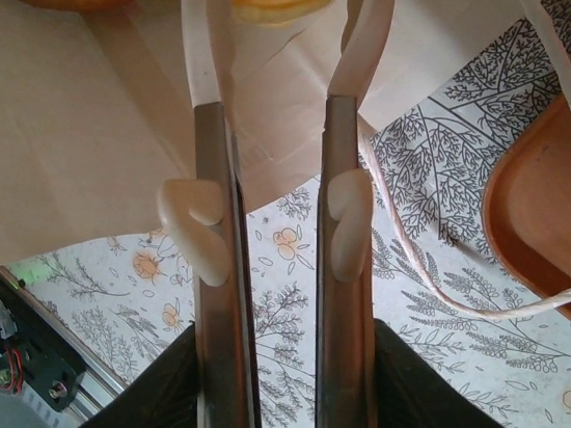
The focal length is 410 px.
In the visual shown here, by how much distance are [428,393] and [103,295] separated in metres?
0.275

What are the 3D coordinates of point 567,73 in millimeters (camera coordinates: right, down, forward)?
(97, -48, 138)

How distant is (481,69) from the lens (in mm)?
149

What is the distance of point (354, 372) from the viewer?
0.241 feet

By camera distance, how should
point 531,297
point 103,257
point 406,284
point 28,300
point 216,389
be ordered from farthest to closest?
point 28,300 → point 103,257 → point 406,284 → point 531,297 → point 216,389

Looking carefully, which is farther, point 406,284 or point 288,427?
point 288,427

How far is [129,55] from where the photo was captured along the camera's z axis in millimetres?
189

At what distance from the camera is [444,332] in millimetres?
189

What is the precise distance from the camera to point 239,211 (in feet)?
0.271

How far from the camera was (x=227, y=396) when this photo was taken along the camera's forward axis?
7.4 cm

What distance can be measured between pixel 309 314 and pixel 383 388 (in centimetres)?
14.4

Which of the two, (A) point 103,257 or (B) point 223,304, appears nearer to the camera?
(B) point 223,304

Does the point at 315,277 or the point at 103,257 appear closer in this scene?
the point at 315,277

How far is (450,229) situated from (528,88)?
0.200 feet

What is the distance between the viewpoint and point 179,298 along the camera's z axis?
0.256 metres

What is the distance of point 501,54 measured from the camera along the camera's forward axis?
0.477ft

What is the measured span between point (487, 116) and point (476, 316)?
8.7cm

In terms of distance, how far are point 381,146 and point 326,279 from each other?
0.360 ft

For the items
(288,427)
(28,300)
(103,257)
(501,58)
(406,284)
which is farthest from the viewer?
(28,300)

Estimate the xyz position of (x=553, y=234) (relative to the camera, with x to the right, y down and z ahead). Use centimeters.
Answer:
(10.2, 0.8, 15.5)

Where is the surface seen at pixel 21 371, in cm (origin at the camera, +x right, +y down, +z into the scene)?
(-22.8, 13.6, 34.3)

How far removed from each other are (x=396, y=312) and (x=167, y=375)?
14.9 centimetres

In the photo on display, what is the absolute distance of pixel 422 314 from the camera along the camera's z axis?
7.52 inches
